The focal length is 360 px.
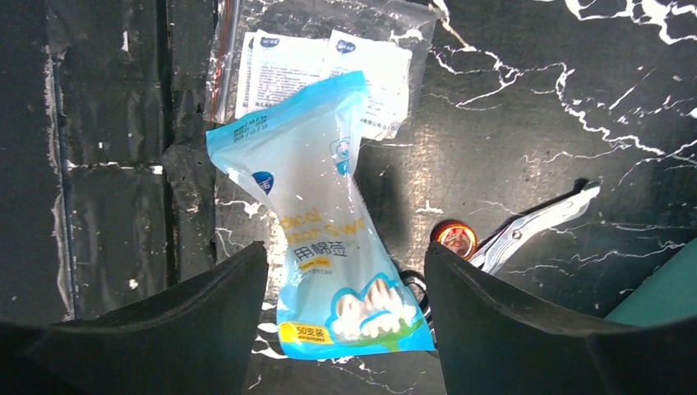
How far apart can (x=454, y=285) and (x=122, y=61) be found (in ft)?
0.742

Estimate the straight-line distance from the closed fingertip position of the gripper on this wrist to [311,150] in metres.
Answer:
0.053

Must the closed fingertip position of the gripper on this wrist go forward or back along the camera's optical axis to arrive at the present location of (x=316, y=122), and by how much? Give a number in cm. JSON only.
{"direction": "forward", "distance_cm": 2.6}

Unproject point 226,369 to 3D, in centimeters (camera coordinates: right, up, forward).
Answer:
(-3.4, -4.7, 9.9)

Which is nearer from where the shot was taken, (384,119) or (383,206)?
(384,119)

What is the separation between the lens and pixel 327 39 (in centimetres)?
19.5

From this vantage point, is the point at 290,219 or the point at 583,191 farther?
the point at 583,191

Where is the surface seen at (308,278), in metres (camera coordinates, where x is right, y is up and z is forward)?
(-0.024, -0.045, 0.208)

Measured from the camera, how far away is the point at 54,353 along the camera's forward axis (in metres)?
0.046

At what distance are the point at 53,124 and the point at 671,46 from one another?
1.195 ft

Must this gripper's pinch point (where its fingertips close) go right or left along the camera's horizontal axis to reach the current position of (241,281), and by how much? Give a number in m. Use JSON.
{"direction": "left", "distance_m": 0.032}

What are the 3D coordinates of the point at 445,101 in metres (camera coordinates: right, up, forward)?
(0.056, 0.058, 0.207)

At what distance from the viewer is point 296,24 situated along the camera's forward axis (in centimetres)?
20.2

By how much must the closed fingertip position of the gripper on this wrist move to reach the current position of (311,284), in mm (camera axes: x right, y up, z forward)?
(-20, -29, 58)

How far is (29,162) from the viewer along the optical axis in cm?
21.7

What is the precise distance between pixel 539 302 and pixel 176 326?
81 mm

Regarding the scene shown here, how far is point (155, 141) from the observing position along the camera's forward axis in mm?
219

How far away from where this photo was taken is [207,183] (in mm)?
221

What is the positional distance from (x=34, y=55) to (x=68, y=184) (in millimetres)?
77

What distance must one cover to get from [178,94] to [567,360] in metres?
0.232

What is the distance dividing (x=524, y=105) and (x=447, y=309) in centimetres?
14.9

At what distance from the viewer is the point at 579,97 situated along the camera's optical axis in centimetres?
20.5

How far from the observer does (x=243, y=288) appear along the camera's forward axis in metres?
0.115

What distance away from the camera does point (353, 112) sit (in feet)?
0.577
